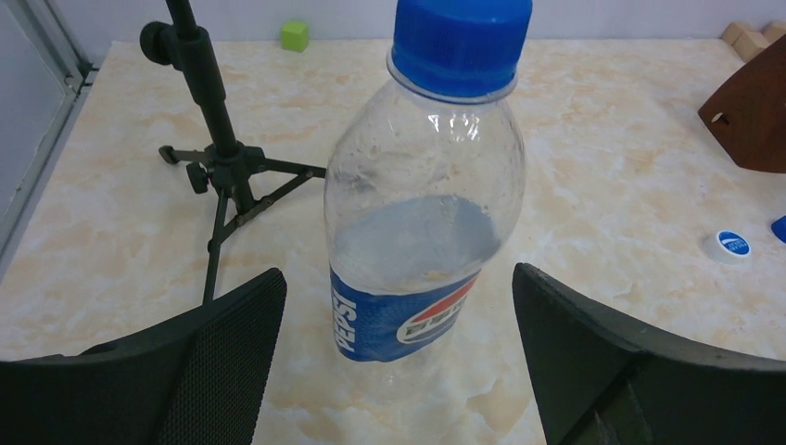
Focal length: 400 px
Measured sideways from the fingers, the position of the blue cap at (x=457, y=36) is 12 mm to the right.
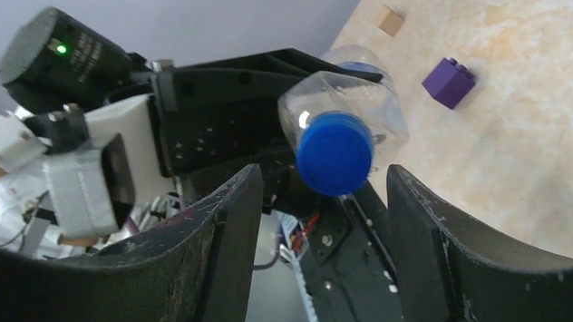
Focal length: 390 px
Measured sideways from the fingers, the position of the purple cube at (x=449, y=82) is 121 mm to the right.
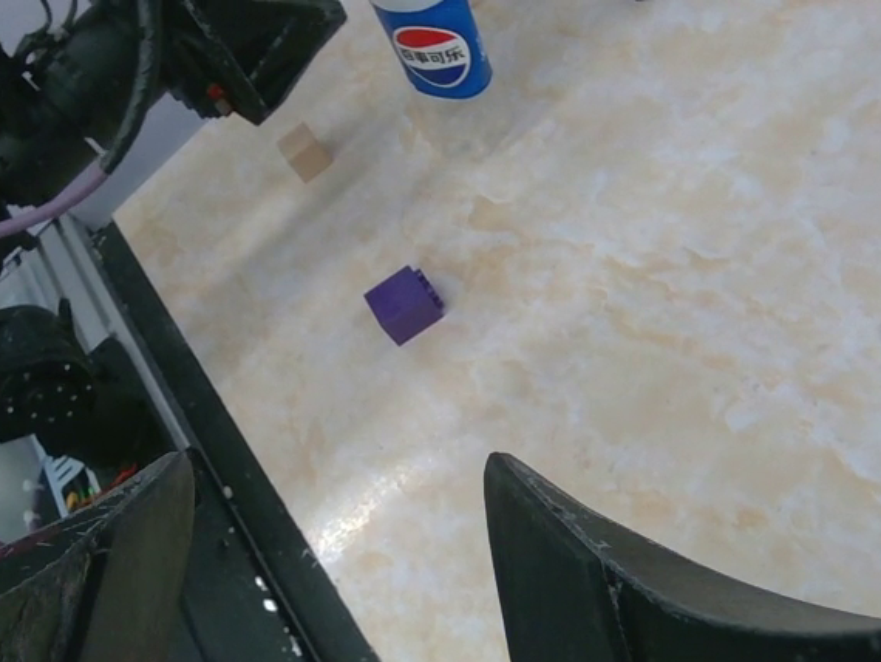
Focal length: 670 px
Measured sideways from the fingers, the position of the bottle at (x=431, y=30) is 50 mm to the right.
